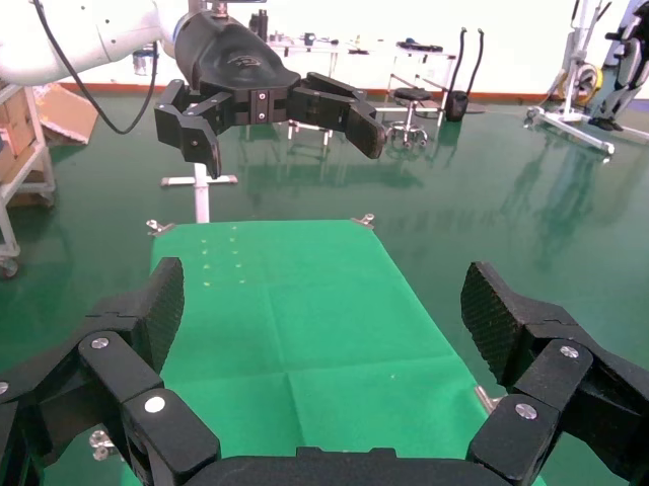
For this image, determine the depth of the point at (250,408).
The depth of the point at (250,408) is 70.2cm.

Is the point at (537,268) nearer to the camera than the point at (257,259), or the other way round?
For the point at (257,259) versus the point at (537,268), closer to the camera is the point at (257,259).

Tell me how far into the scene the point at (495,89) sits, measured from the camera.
The distance between the camera and the point at (495,89) comes out to 376.5cm.

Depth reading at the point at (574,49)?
Along the camera's viewing axis, the point at (574,49) is 324.2cm out.

